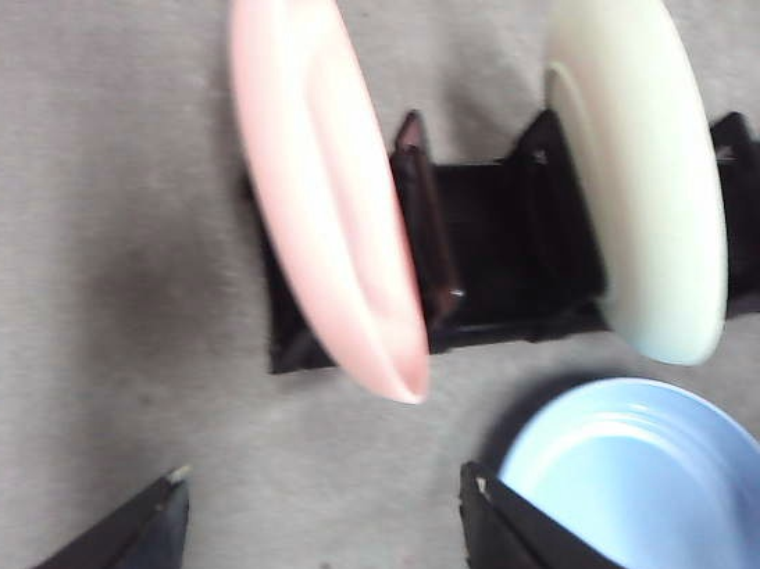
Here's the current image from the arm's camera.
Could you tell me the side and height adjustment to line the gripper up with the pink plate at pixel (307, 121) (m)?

Needs 0.006 m left and 0.065 m up to point at the pink plate at pixel (307, 121).

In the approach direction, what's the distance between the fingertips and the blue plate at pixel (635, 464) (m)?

Around 0.218 m to go.

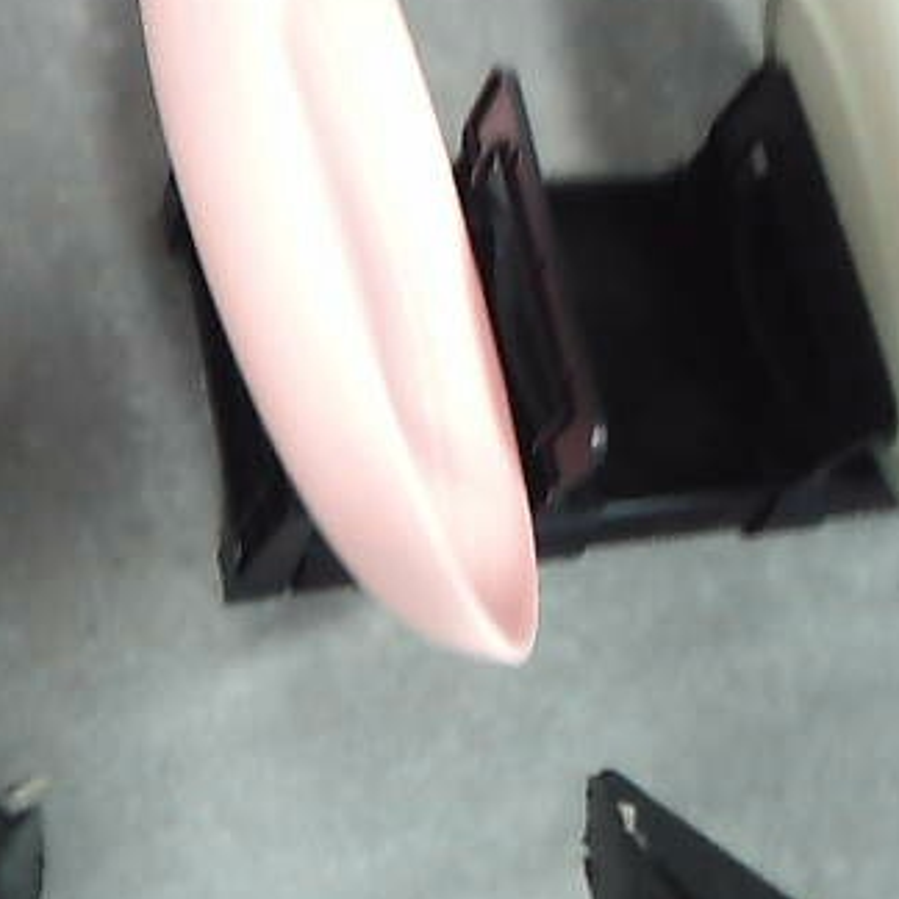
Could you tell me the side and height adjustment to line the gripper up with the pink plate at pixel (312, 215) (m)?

Needs 0.002 m left and 0.049 m up to point at the pink plate.

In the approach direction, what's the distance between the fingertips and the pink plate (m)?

Around 0.074 m to go.

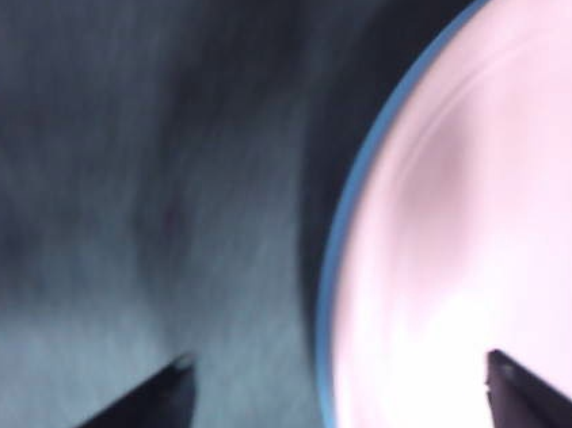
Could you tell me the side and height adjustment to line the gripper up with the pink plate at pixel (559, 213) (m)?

Needs 0.068 m right and 0.006 m up to point at the pink plate.

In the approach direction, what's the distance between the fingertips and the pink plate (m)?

Around 0.079 m to go.

